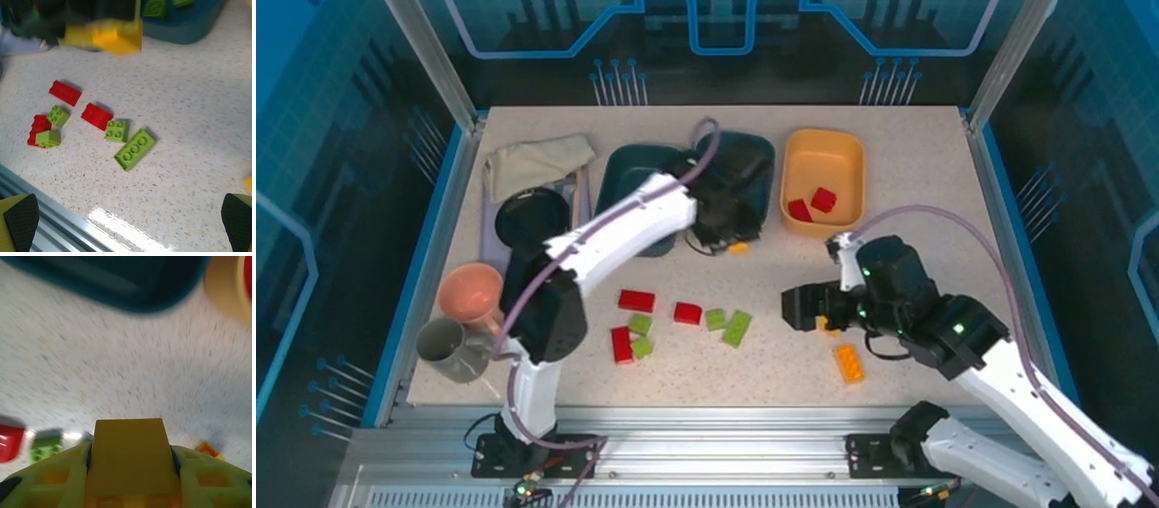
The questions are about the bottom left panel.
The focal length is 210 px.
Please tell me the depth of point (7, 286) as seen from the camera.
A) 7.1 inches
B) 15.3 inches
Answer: A
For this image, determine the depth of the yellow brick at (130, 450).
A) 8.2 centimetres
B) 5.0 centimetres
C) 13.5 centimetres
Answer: A
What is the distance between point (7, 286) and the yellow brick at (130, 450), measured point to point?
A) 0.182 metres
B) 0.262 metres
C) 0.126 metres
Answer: A
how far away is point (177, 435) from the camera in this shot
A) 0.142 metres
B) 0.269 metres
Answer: B
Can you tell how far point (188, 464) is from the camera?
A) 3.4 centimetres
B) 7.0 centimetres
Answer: B
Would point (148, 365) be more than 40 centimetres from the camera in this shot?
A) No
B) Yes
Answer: A
